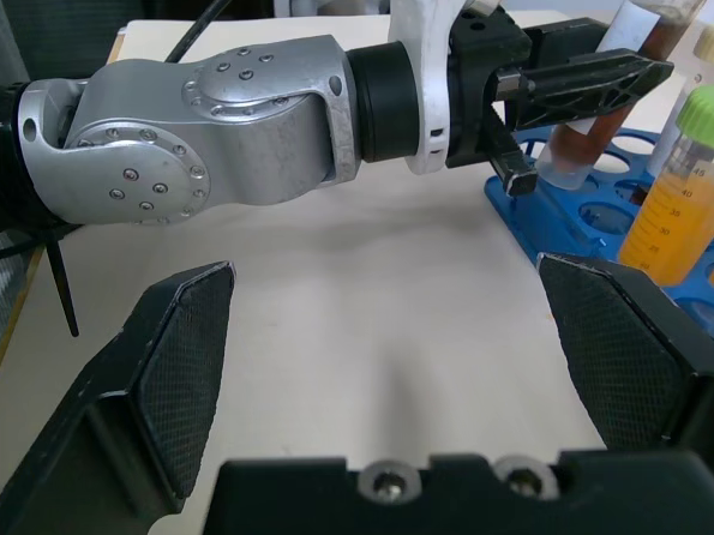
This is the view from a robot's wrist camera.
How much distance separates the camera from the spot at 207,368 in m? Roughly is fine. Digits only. 0.08
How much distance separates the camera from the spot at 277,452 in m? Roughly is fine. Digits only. 0.17
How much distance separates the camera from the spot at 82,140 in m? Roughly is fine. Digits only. 0.16
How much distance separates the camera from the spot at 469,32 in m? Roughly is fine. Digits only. 0.17
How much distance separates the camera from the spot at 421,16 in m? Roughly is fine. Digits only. 0.16
